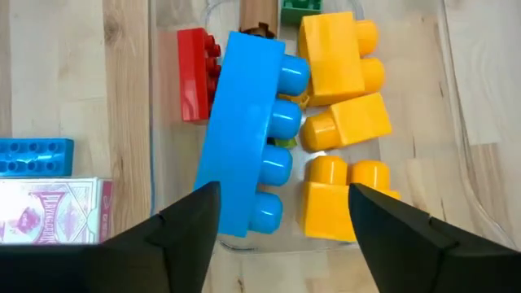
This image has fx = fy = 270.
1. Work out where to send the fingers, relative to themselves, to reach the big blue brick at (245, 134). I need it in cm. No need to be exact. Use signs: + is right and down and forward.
-2, 0, 6
